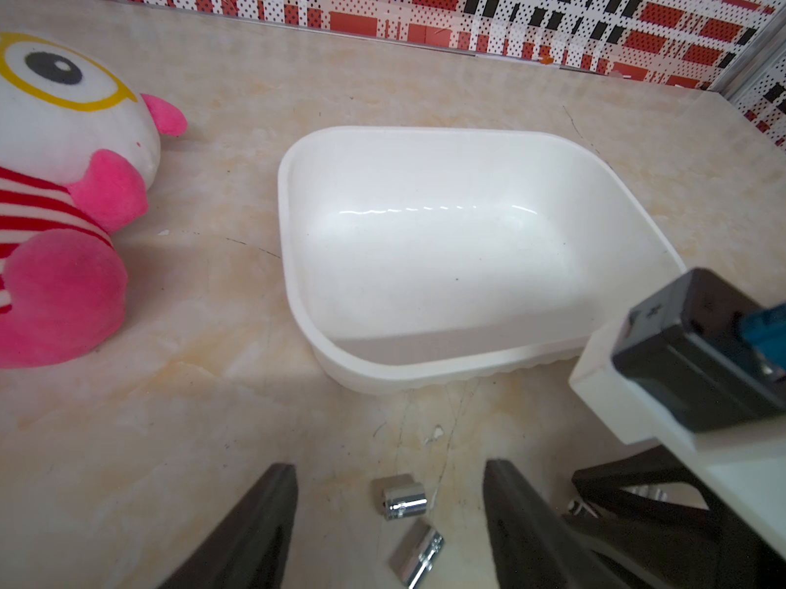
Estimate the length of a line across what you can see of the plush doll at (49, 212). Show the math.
Actual size: about 16.0 cm
Endpoints: (49, 40), (49, 363)
Size in pixels = 363 - 40 = 323 px
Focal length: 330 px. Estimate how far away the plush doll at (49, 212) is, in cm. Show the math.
Depth = focal length * actual size / size in pixels = 330 * 16.0 / 323 = 16.3 cm
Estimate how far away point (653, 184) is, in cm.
38.6
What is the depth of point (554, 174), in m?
0.279
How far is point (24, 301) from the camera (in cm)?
12.8
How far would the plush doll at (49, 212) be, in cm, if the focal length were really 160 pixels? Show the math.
Depth = focal length * actual size / size in pixels = 160 * 16.0 / 323 = 7.9 cm
